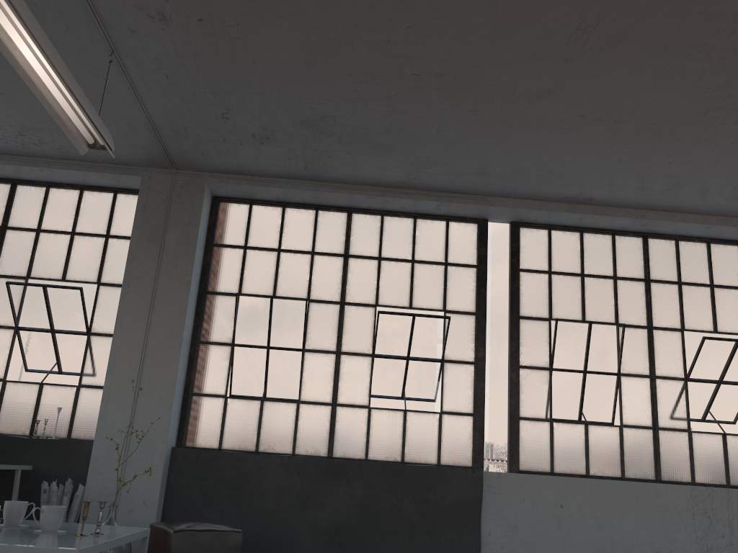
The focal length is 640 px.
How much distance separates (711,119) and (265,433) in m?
4.10

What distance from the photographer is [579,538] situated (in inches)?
203

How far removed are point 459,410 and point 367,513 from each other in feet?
3.84

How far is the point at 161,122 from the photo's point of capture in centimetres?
485

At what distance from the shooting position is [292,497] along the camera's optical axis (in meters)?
5.09

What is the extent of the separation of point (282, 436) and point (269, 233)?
1.83m

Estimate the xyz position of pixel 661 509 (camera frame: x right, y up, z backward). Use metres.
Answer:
(2.40, -1.77, -5.24)

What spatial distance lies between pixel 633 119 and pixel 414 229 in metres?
2.17

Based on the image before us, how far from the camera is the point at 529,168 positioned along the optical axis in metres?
5.17

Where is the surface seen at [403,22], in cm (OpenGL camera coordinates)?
(19, 154, -361)

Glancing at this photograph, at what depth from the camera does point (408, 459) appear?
212 inches

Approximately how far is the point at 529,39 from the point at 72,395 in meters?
4.46

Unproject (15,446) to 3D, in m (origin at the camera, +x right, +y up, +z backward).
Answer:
(-2.81, -1.21, -5.08)

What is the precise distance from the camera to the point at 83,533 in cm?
293

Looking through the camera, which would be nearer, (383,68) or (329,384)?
(383,68)

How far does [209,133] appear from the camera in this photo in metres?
4.97

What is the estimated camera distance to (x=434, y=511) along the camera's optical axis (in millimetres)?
5123

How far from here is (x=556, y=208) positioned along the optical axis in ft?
18.8

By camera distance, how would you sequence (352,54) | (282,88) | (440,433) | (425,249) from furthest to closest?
(425,249) → (440,433) → (282,88) → (352,54)

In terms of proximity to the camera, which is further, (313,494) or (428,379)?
(428,379)

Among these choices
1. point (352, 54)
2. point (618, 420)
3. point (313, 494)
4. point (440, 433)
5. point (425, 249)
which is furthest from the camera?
point (618, 420)

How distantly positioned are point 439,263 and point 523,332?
98 cm

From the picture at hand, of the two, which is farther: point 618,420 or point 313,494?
point 618,420
